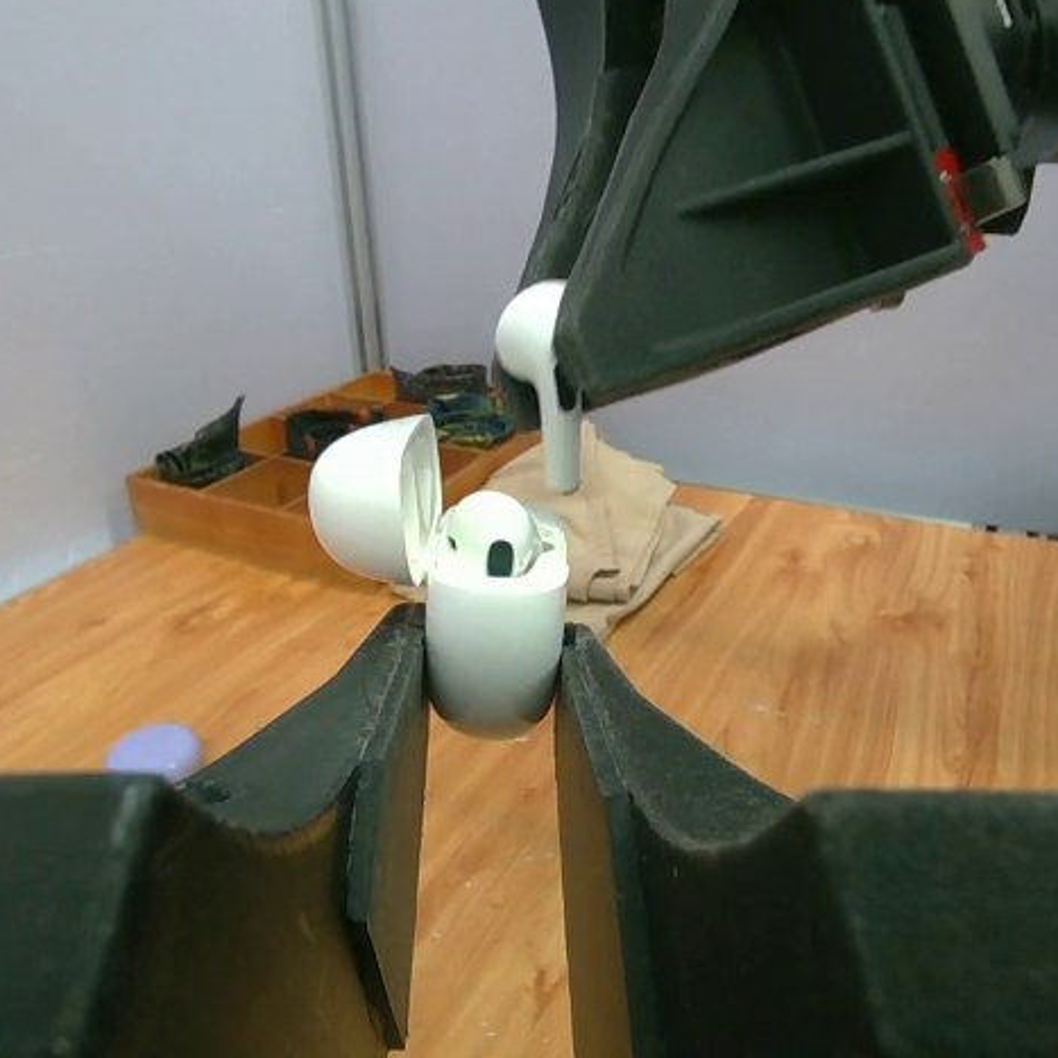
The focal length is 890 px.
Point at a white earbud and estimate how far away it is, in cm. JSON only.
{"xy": [531, 320], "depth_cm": 13.0}
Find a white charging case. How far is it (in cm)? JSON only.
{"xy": [379, 519], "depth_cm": 12.2}
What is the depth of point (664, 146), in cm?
13.9
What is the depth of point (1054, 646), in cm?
53.4
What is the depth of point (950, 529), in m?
0.686
